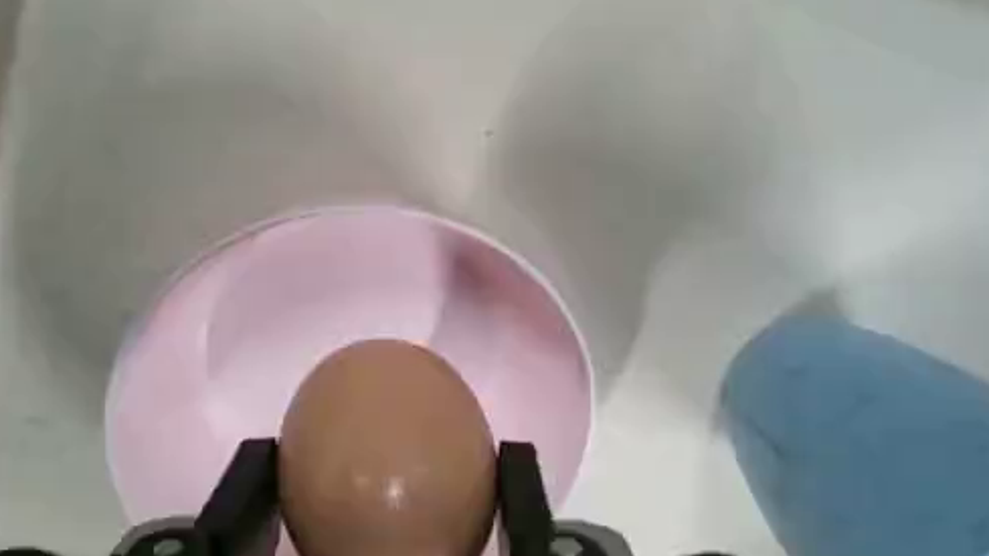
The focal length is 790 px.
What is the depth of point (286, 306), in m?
0.223
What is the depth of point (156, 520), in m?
0.116
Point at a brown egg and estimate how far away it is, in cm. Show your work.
Location: (385, 439)
Opposite edges: (280, 476), (494, 476)
Span in pixels = 494 − 280 = 214 px
Actual span ≈ 3.7 cm
Distance from the camera = focal length × actual span / span in pixels = 790 × 3.7 / 214 = 13.7 cm
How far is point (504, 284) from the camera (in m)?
0.227
